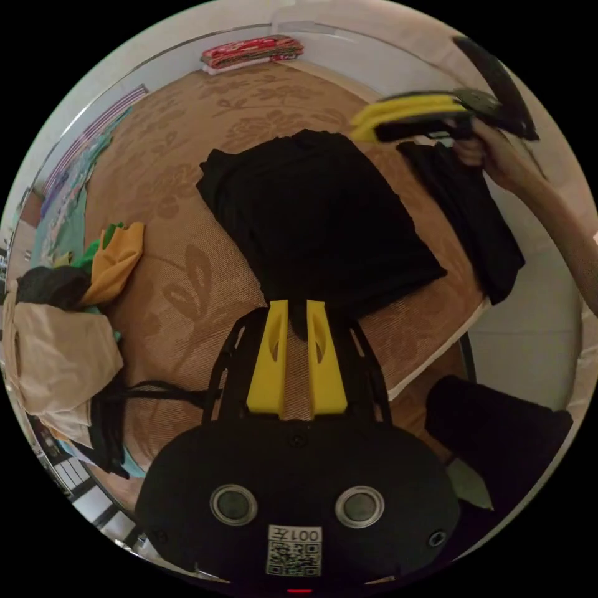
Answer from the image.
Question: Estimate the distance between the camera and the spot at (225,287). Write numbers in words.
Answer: Twenty-eight centimetres

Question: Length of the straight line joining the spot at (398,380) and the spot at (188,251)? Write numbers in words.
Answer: Forty-four centimetres

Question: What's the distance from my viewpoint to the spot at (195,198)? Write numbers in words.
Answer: Twenty-nine centimetres

